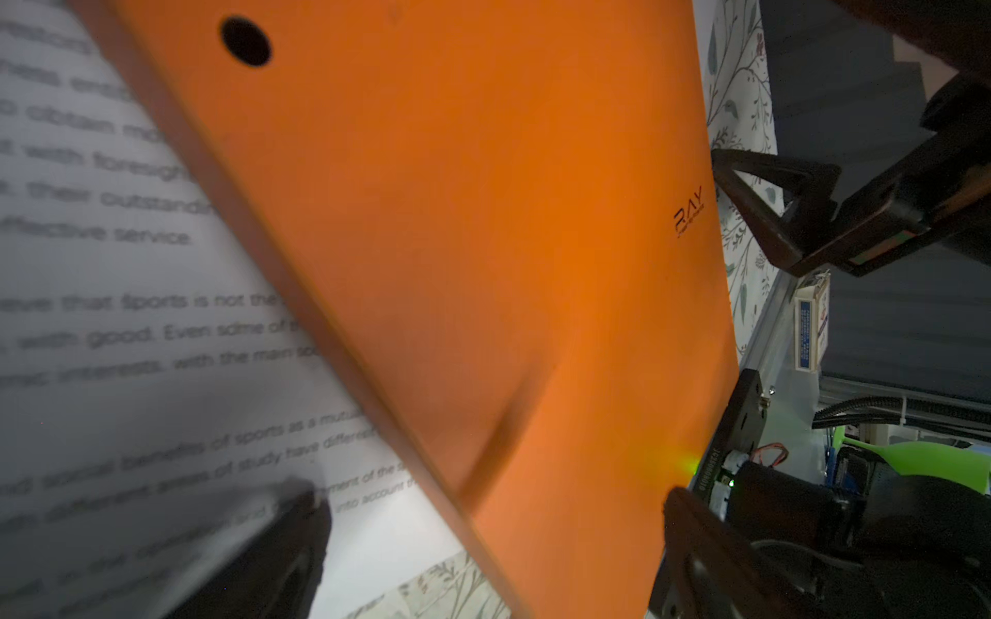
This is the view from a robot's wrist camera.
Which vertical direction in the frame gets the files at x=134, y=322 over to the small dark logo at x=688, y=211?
Up
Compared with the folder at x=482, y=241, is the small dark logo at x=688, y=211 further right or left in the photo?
Right
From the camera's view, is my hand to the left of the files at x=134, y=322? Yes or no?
No
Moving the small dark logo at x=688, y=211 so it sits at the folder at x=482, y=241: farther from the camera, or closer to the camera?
Closer
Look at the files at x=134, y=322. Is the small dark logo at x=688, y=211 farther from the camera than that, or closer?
Farther
